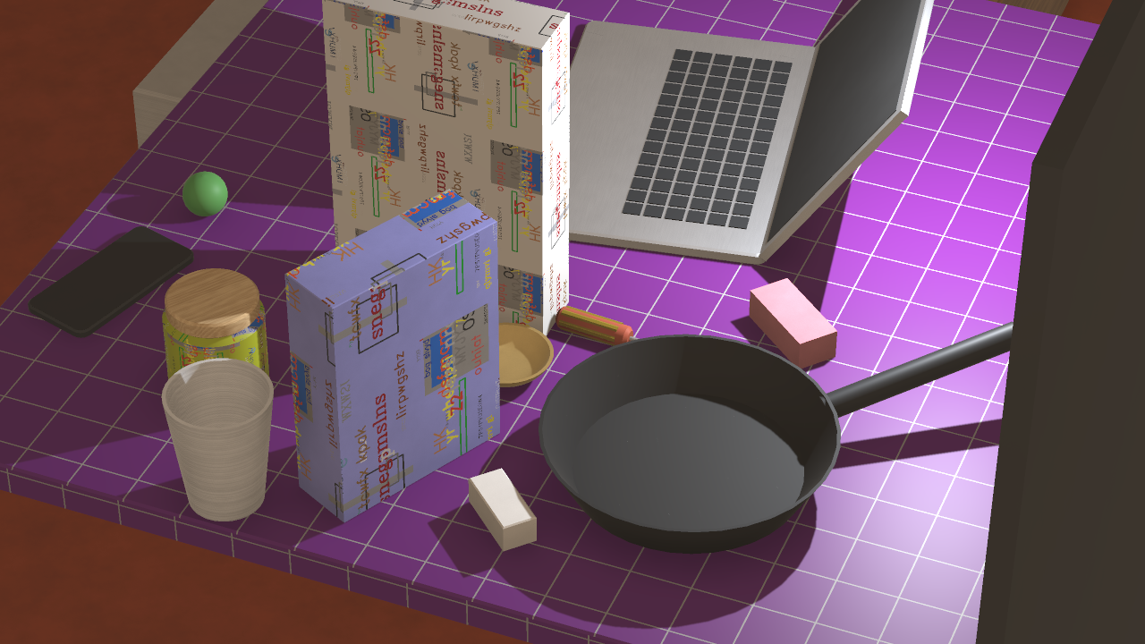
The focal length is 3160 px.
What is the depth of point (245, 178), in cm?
283.7
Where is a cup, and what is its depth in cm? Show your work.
Location: (221, 435)
Edge pixels: (217, 359), (217, 521)
Size in pixels = 521 - 359 = 162 px
True size ≈ 12.7 cm
Depth = focal length * true size / size in pixels = 3160 * 12.7 / 162 = 247.7 cm
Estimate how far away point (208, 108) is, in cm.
292.2
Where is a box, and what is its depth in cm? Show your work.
Location: (457, 128)
Edge pixels: (331, 168), (568, 168)
Size in pixels = 568 - 331 = 237 px
True size ≈ 20.2 cm
Depth = focal length * true size / size in pixels = 3160 * 20.2 / 237 = 269.3 cm
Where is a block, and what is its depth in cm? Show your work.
Location: (503, 509)
Edge pixels: (484, 522), (521, 497)
Size in pixels = sqrt((521 - 484)^2 + (522 - 497)^2) = 45 px
True size ≈ 3.5 cm
Depth = focal length * true size / size in pixels = 3160 * 3.5 / 45 = 245.8 cm
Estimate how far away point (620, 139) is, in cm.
286.6
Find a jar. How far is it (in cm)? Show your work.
Location: (214, 320)
Edge pixels: (162, 327), (265, 320)
Size in pixels = sqrt((265 - 162)^2 + (327 - 320)^2) = 103 px
True size ≈ 8.3 cm
Depth = focal length * true size / size in pixels = 3160 * 8.3 / 103 = 254.6 cm
